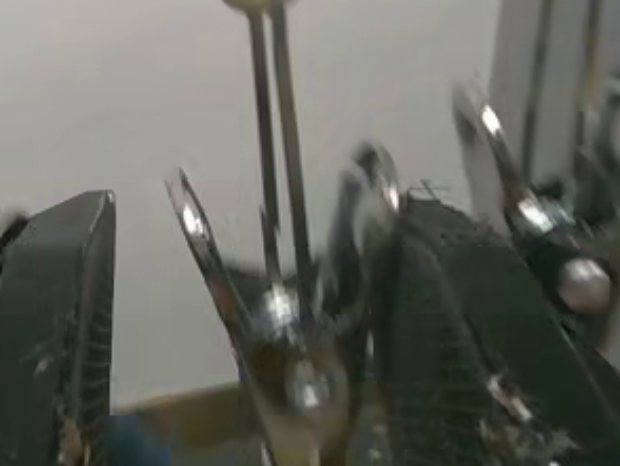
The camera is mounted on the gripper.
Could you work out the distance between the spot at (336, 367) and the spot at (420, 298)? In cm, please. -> 2.3 cm
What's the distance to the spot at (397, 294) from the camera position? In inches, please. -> 3.6 in
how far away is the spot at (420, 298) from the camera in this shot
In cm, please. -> 8.5 cm
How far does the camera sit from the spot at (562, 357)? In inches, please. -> 2.9 in
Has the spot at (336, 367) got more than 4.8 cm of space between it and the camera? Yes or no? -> Yes
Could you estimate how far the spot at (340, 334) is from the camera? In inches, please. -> 4.0 in
